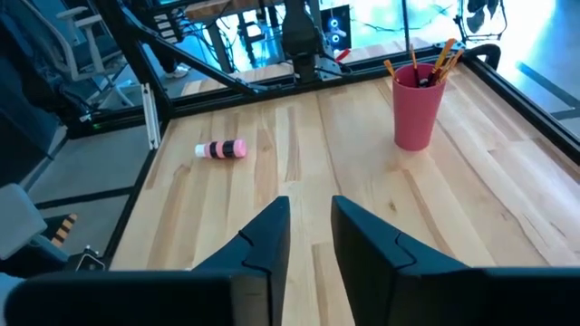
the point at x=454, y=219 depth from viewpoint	0.406 m
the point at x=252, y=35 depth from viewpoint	2.717 m
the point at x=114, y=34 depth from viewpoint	0.600 m
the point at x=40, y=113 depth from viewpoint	2.437 m
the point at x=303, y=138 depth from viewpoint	0.598 m
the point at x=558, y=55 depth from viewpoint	2.088 m
